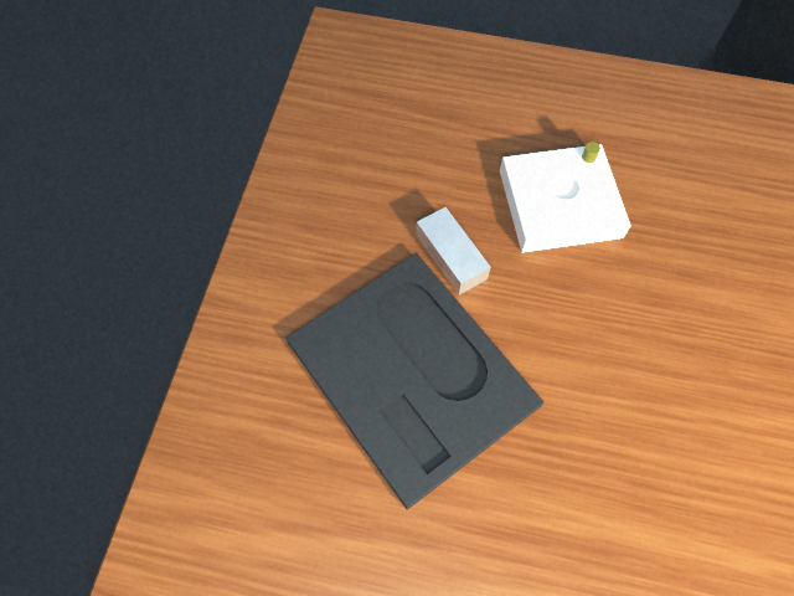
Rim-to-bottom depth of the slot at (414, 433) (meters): 0.005
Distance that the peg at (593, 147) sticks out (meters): 0.013
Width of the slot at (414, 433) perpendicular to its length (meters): 0.021
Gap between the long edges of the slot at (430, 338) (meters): 0.045
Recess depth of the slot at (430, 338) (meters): 0.006
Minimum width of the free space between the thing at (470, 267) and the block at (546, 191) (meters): 0.037
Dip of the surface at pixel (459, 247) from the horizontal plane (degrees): 0
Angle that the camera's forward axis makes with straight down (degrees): 25
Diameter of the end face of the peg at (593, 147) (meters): 0.012
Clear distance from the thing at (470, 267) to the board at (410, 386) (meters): 0.007
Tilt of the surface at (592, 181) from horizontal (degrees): 0
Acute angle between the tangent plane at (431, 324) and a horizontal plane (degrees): 0
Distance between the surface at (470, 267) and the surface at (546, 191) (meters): 0.096
